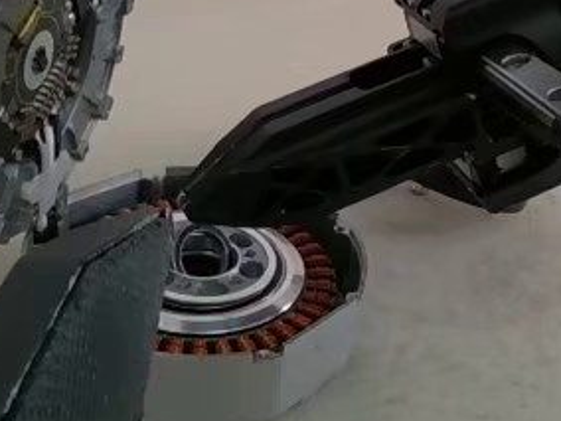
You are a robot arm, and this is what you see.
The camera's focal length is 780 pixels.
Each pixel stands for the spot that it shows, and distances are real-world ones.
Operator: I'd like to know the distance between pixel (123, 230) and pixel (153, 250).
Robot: 0.8 cm
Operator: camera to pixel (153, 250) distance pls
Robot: 9.6 cm
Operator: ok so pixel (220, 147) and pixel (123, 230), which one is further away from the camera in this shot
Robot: pixel (220, 147)
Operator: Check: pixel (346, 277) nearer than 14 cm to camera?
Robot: no
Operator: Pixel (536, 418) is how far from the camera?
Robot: 22.1 cm
